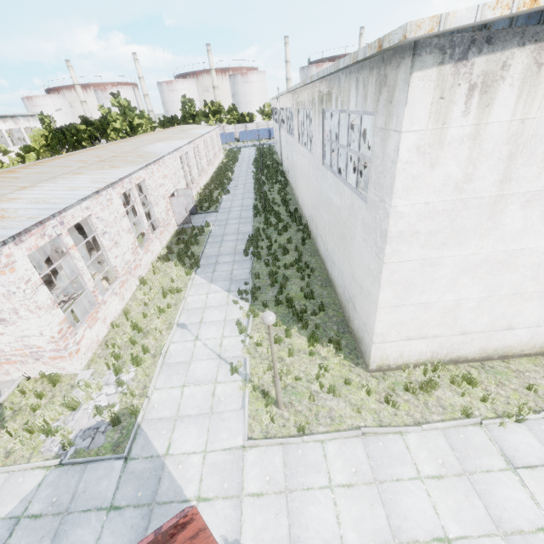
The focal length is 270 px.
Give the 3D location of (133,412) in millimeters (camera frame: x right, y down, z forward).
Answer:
(-3890, 3937, 7613)

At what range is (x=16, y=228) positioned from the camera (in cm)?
771

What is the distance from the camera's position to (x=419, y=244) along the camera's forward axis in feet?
20.2

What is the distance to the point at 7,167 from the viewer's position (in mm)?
23844

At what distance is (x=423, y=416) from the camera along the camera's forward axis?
7160mm

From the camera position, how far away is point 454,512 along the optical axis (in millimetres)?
5500

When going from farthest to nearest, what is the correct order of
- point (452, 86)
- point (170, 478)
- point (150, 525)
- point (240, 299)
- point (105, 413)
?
point (240, 299), point (105, 413), point (170, 478), point (150, 525), point (452, 86)

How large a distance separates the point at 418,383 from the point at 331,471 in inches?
142

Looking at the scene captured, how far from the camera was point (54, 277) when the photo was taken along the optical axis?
15.6 meters

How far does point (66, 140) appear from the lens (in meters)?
32.7

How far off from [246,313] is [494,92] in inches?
367

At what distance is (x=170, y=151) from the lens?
20.6 metres

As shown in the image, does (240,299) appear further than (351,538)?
Yes

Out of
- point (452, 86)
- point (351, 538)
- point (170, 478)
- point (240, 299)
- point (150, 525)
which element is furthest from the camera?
point (240, 299)

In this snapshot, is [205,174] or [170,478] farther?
[205,174]

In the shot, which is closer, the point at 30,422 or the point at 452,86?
the point at 452,86

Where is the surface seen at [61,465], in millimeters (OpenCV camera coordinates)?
(-5402, 4965, 6984)

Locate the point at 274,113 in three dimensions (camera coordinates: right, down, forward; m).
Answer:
(0.33, -24.90, 42.72)

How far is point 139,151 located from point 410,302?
69.7 ft

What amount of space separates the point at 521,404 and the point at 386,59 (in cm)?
858

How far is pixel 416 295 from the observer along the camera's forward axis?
272 inches

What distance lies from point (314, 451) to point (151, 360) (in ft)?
20.5

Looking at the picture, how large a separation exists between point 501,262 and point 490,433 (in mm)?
4199
